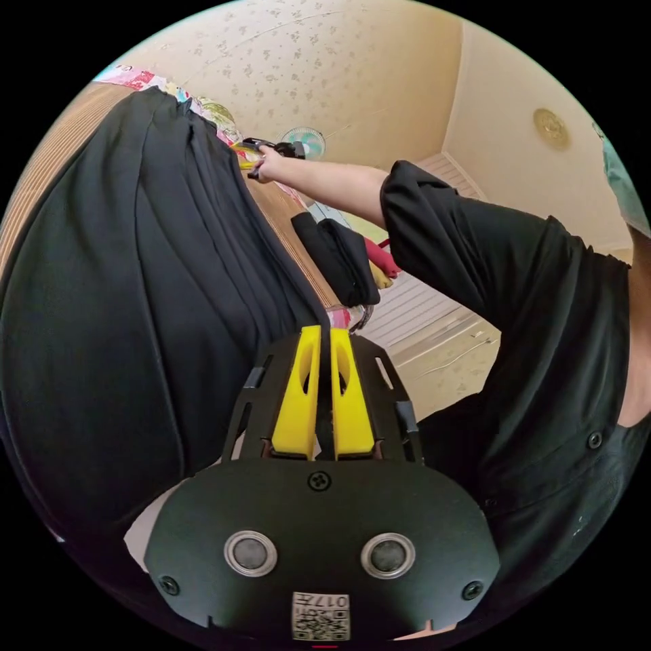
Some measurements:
the surface at column 441, row 302/the surface at column 333, row 272 farther from lens: the surface at column 441, row 302
point-to-point distance the surface at column 333, row 272–the surface at column 445, row 302: 2.31 m
depth at the surface at column 386, row 340: 2.67 m
dist the surface at column 386, row 340 to the surface at column 330, row 251: 2.27 m
